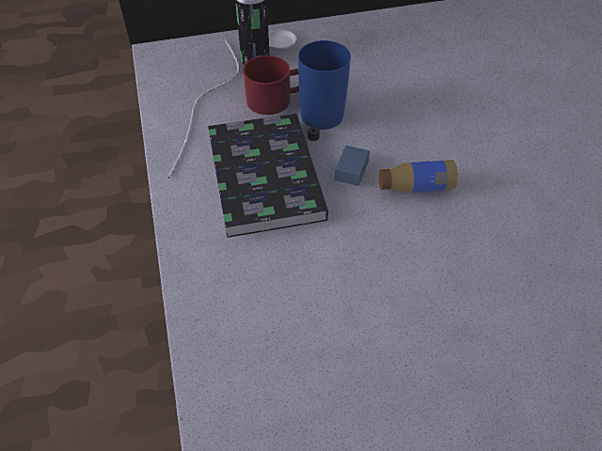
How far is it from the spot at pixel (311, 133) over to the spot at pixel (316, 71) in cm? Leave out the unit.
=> 10.4
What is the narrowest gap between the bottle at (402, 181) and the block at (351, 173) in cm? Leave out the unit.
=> 2.4
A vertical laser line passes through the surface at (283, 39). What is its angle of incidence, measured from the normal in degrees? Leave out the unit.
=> 1
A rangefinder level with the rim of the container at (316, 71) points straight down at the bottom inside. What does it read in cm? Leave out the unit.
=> 11.5
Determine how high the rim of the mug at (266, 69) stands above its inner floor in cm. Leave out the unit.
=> 5.8
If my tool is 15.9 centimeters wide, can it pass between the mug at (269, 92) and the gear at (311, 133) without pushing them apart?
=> no
